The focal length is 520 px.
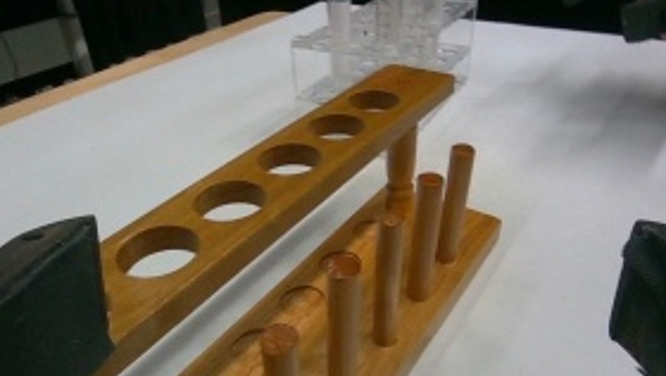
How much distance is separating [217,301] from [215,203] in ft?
0.29

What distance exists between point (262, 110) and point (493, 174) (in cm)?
19.5

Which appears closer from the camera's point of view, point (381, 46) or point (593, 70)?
point (381, 46)

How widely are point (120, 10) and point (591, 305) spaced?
2.50m

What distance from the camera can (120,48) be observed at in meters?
2.38

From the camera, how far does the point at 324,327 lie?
206 millimetres

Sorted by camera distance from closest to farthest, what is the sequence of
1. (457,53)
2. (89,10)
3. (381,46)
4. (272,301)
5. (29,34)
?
1. (272,301)
2. (381,46)
3. (457,53)
4. (29,34)
5. (89,10)

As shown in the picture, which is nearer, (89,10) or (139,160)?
(139,160)

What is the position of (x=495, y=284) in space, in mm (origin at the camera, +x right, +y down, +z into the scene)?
(78, 46, 248)

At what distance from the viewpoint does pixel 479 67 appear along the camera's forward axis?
497mm

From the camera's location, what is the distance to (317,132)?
0.685ft

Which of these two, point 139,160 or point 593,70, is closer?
point 139,160

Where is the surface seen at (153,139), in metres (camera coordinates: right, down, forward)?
(-0.138, -0.037, 0.393)

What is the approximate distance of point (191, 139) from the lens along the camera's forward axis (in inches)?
15.42

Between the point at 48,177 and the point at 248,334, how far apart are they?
22.7 centimetres

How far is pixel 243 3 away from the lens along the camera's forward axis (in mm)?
1598

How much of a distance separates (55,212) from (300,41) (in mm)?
190

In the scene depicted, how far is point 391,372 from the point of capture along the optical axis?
188mm

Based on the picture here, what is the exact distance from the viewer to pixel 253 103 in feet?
1.46

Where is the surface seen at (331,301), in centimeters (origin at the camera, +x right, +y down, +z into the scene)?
(-0.1, 3.3, 15.0)

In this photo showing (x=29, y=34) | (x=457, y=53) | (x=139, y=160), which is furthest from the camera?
(x=29, y=34)

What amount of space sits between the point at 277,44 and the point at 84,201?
329 mm

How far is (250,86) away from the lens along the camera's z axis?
480 mm
